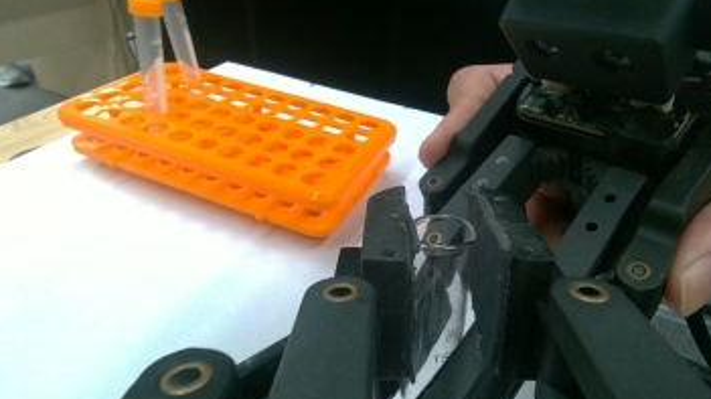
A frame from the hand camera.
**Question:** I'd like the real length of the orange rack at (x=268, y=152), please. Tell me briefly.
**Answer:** 24.7 centimetres or so.

